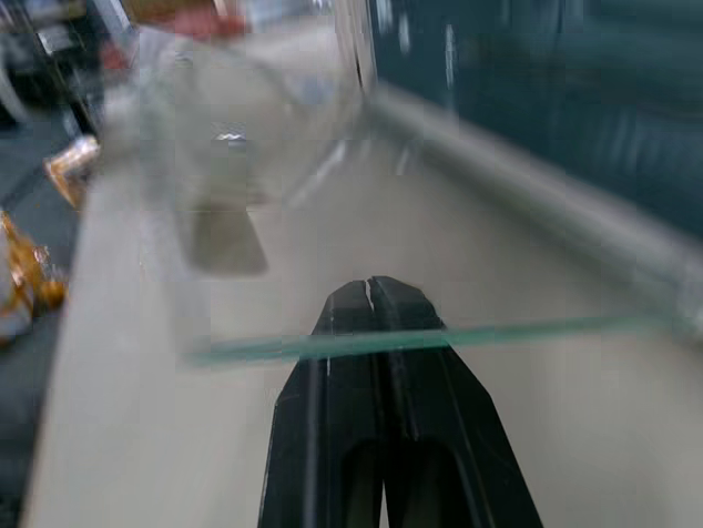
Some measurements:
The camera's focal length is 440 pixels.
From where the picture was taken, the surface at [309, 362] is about 7 cm away.
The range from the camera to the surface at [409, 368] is 6 cm.
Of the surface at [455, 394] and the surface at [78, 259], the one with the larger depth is the surface at [78, 259].
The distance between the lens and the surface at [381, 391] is 6 cm.
